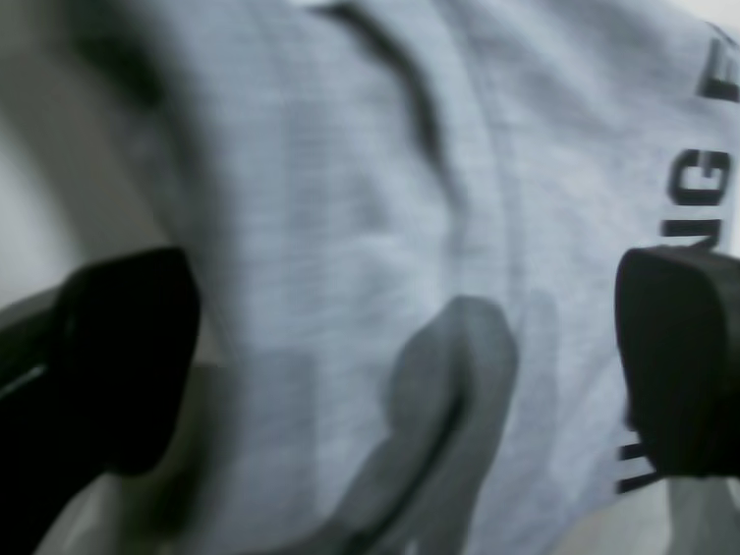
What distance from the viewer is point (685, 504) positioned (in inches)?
10.15

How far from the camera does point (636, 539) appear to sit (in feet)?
0.76

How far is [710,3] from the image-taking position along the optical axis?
0.909ft

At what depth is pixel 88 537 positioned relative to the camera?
98 millimetres

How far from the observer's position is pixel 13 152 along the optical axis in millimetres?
108

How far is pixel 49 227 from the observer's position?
111mm

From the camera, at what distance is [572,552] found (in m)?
0.20

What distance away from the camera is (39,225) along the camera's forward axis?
11.0 centimetres
